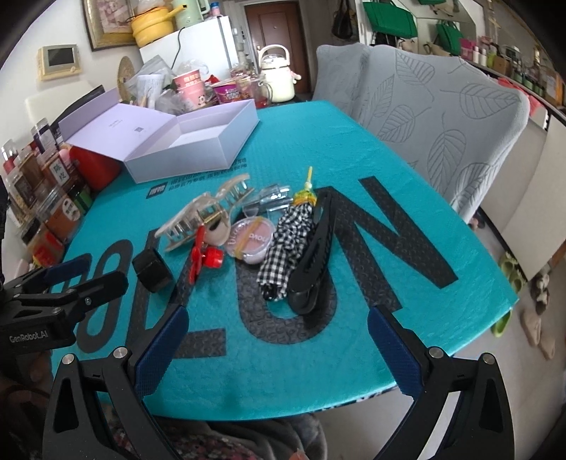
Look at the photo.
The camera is 0.161 m above the work surface.
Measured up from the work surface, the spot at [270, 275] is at 0.019 m.
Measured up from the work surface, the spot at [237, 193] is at 0.026 m.
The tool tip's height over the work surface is 0.040 m.
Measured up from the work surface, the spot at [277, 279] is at 0.017 m.
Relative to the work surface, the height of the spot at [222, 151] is 0.031 m.
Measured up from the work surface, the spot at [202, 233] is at 0.029 m.
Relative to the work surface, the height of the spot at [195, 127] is 0.018 m.
